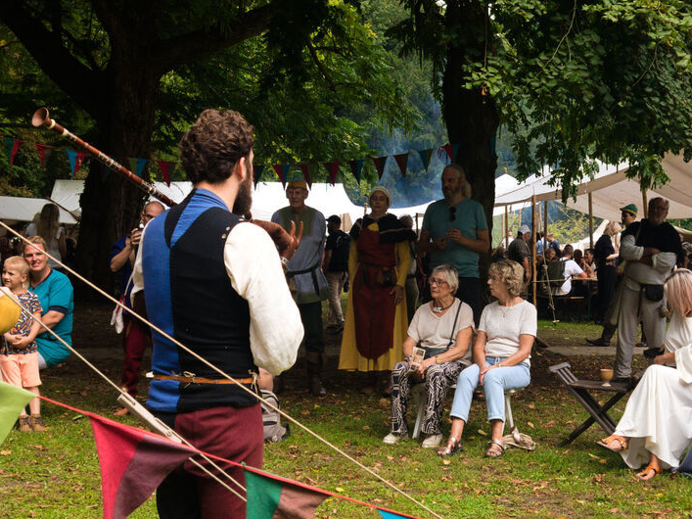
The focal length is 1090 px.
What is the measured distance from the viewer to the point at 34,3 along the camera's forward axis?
17478 millimetres

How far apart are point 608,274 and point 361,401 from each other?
1122 cm

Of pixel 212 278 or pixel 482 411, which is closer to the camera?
pixel 212 278

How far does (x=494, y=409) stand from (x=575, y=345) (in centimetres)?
794

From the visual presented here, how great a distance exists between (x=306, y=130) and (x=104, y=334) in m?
7.39

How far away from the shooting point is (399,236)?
9889 millimetres

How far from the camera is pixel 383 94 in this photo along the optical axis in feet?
69.9

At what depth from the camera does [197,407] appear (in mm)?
3471

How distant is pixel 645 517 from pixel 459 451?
192cm

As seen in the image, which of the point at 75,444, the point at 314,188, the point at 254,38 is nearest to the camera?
the point at 75,444

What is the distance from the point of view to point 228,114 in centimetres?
361

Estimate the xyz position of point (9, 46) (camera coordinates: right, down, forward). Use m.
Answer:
(-7.01, -4.43, 23.59)

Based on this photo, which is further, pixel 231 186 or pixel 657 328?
pixel 657 328

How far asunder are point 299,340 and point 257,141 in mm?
17172

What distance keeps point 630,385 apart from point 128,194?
34.3 feet

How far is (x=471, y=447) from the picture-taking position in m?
8.13

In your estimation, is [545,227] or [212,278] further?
[545,227]

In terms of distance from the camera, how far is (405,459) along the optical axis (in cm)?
761

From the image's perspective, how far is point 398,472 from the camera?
7222 mm

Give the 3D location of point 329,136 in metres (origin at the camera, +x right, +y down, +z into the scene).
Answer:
(-0.31, -2.43, 21.99)

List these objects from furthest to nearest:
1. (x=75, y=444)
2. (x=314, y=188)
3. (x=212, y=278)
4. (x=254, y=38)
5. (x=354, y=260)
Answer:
(x=314, y=188) > (x=254, y=38) > (x=354, y=260) > (x=75, y=444) > (x=212, y=278)

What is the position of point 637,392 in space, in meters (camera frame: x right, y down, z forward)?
(2.02, 0.92, 7.40)

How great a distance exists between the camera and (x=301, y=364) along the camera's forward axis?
11.4m
